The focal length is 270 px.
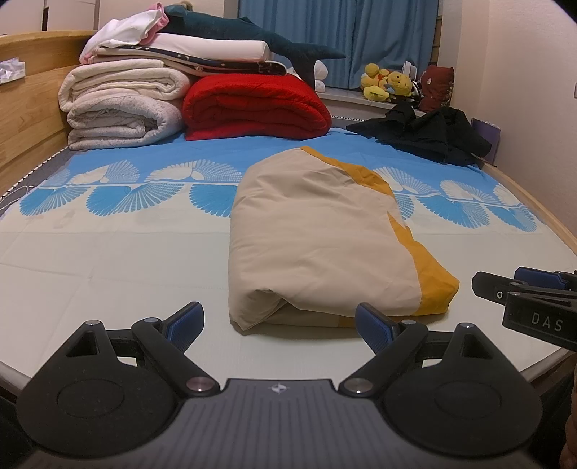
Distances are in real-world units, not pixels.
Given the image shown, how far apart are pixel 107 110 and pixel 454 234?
4.118ft

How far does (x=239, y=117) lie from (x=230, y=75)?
0.185 m

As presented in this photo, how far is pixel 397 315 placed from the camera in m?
0.311

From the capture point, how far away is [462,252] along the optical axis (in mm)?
485

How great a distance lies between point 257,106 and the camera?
897 millimetres

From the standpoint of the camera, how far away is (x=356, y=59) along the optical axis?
5.746ft

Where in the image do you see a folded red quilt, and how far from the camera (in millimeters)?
(256,105), 892 millimeters

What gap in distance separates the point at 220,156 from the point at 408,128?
0.889 metres

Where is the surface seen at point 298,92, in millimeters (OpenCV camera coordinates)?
(62, -552, 883)

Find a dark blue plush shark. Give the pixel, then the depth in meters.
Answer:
(252,36), 0.895 meters

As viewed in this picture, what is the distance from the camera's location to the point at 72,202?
1.810 ft

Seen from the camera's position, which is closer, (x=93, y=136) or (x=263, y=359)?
(x=263, y=359)

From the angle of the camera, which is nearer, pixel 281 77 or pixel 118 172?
pixel 118 172

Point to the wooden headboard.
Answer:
(32, 105)

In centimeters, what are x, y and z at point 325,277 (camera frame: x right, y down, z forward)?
(4.9, 4.0, 29.7)

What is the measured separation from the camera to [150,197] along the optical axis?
587mm

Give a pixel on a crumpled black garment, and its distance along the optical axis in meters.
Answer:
(428, 133), 1.022 meters

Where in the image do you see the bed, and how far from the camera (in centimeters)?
[108, 260], 40.3 centimeters

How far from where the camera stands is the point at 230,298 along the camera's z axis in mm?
323

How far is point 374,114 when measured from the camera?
1419 mm

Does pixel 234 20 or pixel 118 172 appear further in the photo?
pixel 234 20

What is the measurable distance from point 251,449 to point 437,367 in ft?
0.179
